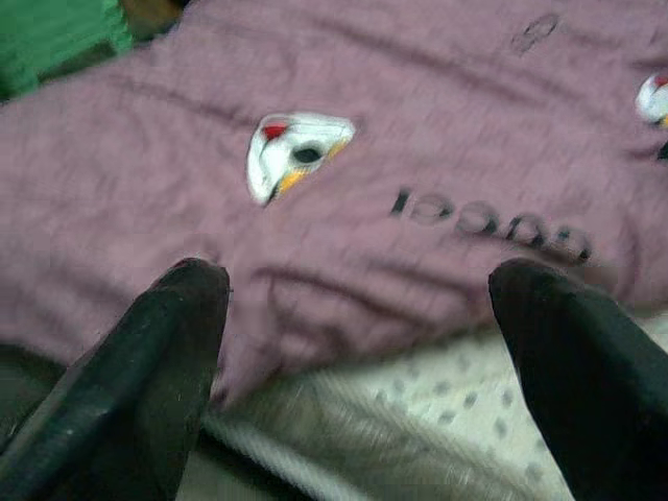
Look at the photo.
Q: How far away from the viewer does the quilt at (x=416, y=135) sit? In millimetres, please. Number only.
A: 251
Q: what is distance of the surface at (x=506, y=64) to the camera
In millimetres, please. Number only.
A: 383
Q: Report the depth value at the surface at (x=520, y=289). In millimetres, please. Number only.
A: 90
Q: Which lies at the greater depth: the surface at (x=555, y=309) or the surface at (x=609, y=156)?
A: surface at (x=609, y=156)
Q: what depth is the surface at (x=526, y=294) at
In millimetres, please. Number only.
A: 87
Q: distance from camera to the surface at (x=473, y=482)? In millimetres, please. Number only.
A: 214
